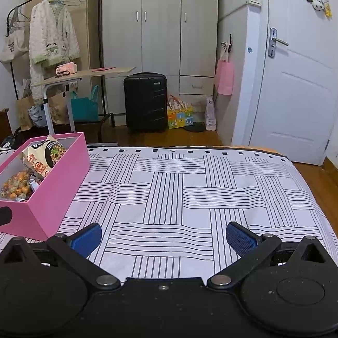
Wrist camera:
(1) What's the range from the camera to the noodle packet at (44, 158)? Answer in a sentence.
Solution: Along the camera's viewing axis, the noodle packet at (44, 158) is 39.7 centimetres out.
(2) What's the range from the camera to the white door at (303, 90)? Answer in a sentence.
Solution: Along the camera's viewing axis, the white door at (303, 90) is 112.0 centimetres out.
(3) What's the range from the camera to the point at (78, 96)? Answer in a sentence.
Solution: Along the camera's viewing axis, the point at (78, 96) is 177.1 centimetres out.
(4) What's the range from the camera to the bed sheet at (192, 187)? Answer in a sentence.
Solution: Along the camera's viewing axis, the bed sheet at (192, 187) is 47.0 centimetres out.
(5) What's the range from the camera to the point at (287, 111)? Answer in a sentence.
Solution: Along the camera's viewing axis, the point at (287, 111) is 123.4 centimetres out.
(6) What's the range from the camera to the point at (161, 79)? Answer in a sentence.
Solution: Along the camera's viewing axis, the point at (161, 79) is 149.6 centimetres out.
